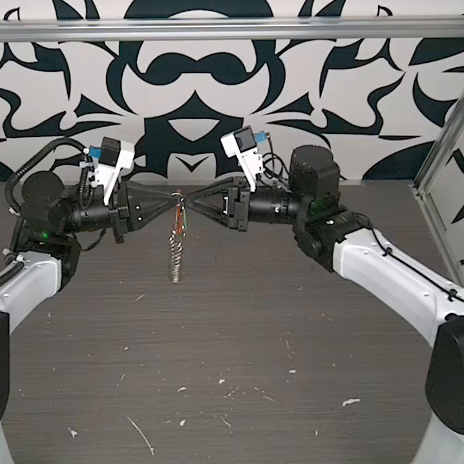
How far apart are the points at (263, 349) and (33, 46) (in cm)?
76.7
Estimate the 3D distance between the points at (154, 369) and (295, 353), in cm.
27.6
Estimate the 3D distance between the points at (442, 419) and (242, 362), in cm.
44.2
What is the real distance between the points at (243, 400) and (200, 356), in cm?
11.5
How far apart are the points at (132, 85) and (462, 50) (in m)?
0.696
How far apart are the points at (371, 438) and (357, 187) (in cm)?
64.4
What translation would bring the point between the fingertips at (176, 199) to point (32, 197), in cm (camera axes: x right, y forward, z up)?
-19.6, -9.2, -0.4
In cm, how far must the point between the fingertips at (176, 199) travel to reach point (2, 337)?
34.8
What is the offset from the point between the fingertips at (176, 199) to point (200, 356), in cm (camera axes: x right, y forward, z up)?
4.9, 19.0, -29.0
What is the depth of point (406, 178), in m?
1.286
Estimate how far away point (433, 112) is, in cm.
112.7
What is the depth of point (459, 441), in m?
0.536
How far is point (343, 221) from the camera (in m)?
0.671
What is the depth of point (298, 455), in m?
0.831
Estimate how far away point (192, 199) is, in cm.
75.3
